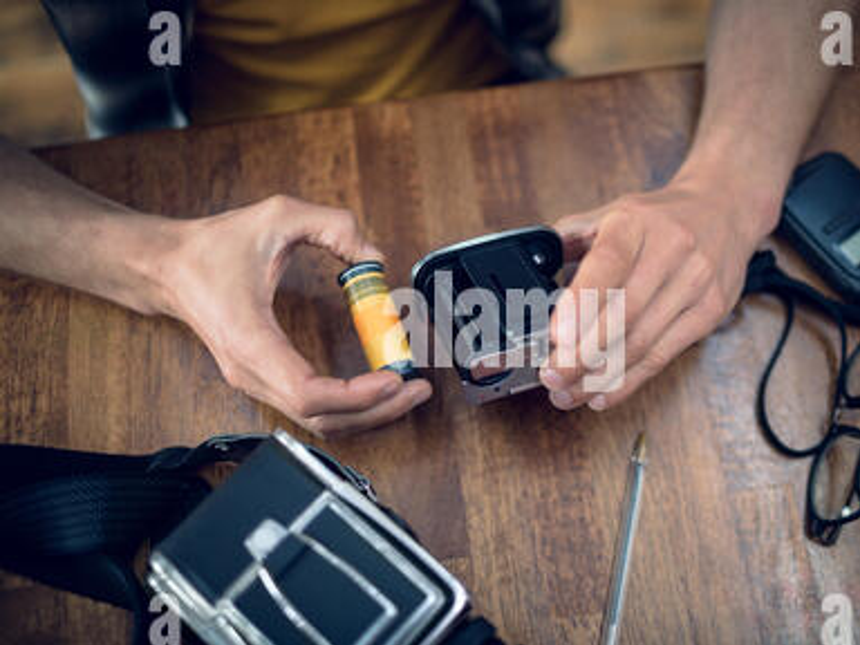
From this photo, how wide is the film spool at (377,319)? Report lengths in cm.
2.3cm
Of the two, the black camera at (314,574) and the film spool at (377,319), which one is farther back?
The film spool
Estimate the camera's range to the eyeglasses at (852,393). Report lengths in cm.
55.5cm
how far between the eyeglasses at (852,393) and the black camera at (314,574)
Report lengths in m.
0.306m
